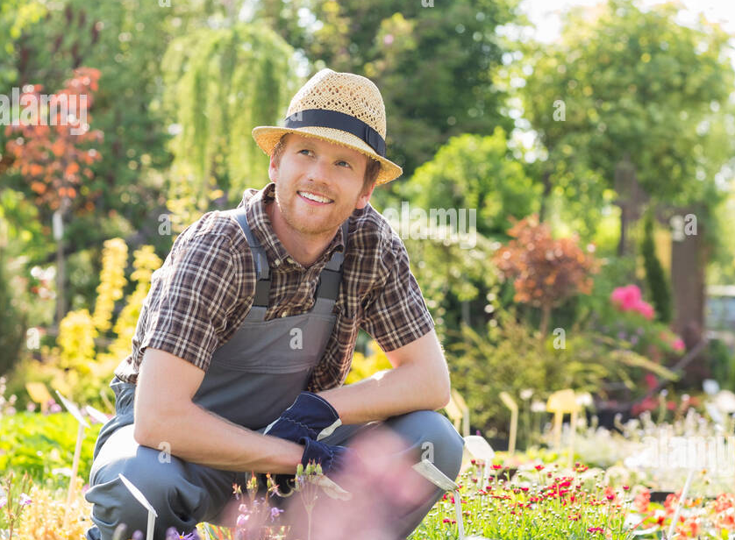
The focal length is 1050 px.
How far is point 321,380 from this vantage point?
298cm

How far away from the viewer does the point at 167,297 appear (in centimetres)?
249

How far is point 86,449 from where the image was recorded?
429 cm

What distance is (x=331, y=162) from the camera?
262 cm

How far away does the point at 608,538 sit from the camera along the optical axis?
2.93 metres

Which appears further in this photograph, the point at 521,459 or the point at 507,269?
the point at 507,269

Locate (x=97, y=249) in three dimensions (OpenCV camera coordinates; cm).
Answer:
(-279, -21, 1110)

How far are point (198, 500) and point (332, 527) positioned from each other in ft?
1.10

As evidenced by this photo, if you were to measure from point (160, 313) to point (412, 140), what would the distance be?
39.5ft

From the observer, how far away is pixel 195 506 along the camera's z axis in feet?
8.51

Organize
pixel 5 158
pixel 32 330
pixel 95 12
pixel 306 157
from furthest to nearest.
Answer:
pixel 95 12
pixel 5 158
pixel 32 330
pixel 306 157

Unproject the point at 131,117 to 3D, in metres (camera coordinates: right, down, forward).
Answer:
(-2.80, -1.81, 12.73)

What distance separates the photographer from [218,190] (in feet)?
27.1

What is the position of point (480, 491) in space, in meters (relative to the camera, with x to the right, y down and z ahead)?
(0.33, 0.64, 3.05)

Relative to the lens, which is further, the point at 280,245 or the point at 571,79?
the point at 571,79

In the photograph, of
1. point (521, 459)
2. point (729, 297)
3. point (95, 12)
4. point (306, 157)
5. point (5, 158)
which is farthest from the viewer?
point (729, 297)

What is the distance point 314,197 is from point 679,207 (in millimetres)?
9059

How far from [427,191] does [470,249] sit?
6.75 feet

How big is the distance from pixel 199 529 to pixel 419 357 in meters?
0.72

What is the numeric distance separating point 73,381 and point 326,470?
412 cm

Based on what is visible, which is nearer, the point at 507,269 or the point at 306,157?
the point at 306,157

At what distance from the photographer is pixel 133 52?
46.4ft

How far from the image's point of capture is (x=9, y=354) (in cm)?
730
